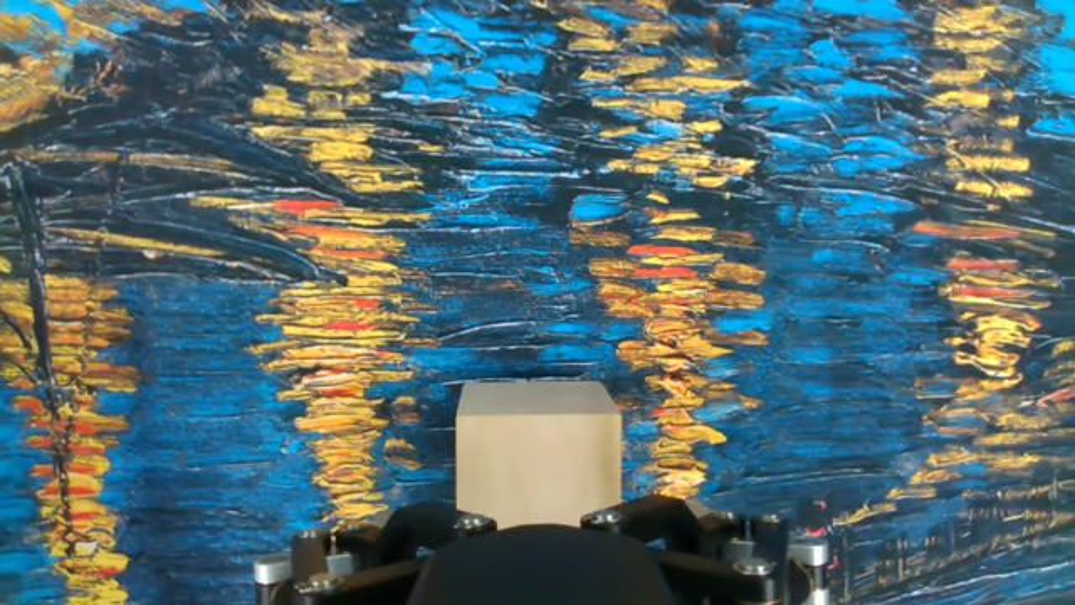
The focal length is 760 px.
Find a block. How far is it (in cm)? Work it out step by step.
Position in the image: (540, 427)
Edges: (457, 453), (620, 453)
Size in the image = 620 - 457 = 163 px
Real size ≈ 5.7 cm
Distance = focal length * real size / size in the image = 760 * 5.7 / 163 = 26.6 cm
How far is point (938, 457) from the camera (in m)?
0.338
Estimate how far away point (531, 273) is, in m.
0.317
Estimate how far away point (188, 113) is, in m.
0.301
